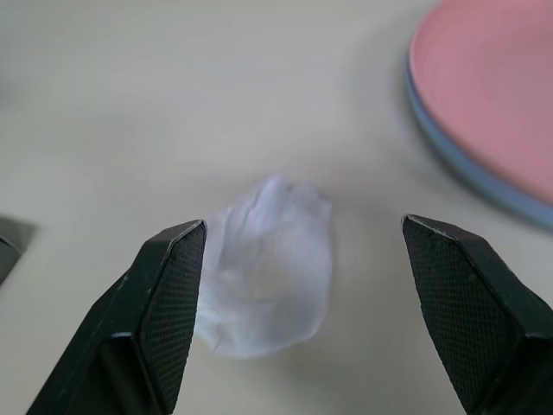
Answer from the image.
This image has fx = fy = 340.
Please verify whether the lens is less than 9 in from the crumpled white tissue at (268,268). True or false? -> true
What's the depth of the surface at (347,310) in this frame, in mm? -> 140 mm
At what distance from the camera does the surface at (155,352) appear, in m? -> 0.06 m
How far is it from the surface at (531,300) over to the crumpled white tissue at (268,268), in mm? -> 111 mm
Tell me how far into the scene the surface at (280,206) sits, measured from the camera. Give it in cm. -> 18 cm
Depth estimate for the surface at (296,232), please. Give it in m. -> 0.17 m
